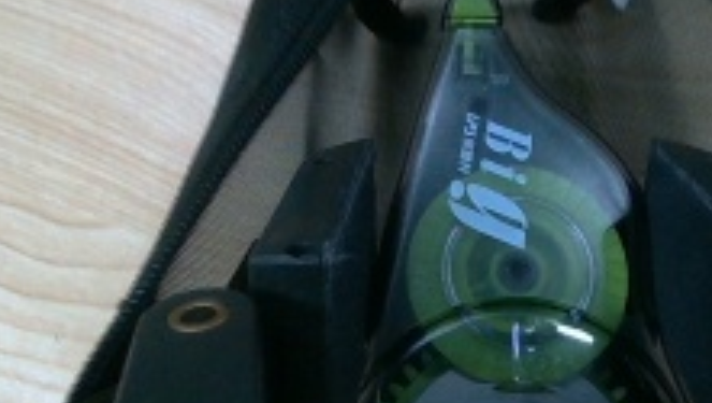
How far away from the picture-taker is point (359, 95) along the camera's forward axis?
0.594 feet

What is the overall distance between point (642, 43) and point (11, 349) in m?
0.171

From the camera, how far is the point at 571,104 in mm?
169

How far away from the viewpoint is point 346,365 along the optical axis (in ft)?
0.268

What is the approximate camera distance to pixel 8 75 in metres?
0.207

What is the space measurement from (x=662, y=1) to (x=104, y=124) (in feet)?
0.496

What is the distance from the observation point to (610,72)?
0.170 meters

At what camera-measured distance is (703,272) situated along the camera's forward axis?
79 mm

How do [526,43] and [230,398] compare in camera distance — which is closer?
[230,398]

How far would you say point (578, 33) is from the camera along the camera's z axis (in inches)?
6.90

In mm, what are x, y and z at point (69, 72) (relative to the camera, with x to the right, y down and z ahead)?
(-78, -36, 203)

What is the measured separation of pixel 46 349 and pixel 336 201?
11.7 centimetres

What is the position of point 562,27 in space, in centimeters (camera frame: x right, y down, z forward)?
(5.4, -4.6, 17.6)

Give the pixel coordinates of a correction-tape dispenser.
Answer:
(507,314)

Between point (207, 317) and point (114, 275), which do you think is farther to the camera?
point (114, 275)

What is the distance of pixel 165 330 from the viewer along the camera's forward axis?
0.224 ft

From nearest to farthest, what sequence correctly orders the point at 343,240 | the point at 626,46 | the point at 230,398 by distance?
the point at 230,398
the point at 343,240
the point at 626,46
